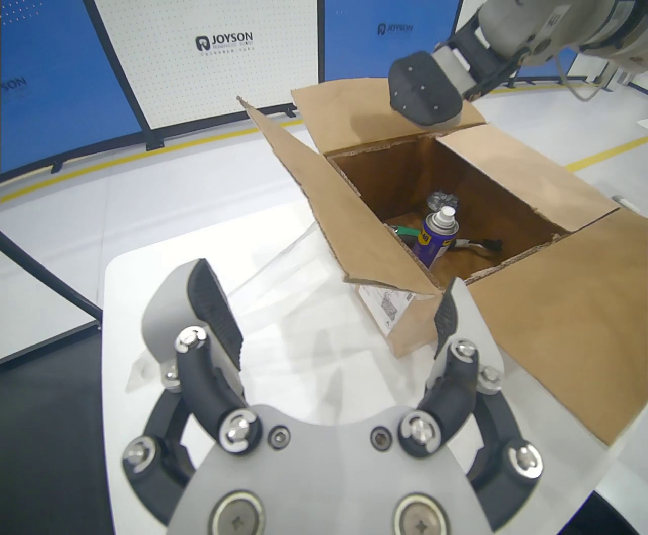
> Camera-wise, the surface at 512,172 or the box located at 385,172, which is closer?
the surface at 512,172
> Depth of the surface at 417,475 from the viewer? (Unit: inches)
2.0 inches
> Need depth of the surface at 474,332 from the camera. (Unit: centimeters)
9.1 centimeters
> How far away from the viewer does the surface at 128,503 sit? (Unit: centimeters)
21.8 centimeters
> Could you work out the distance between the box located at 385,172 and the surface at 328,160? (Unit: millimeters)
116 millimeters
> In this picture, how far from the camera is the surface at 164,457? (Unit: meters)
0.061 meters
